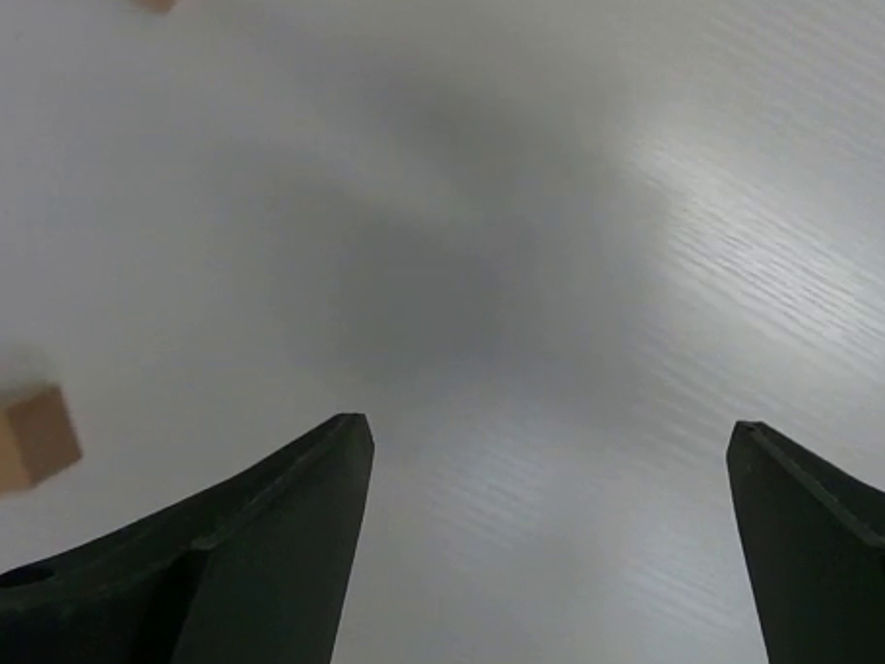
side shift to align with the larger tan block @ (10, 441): Left: 0.185 m
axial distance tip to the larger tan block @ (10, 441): 0.062 m
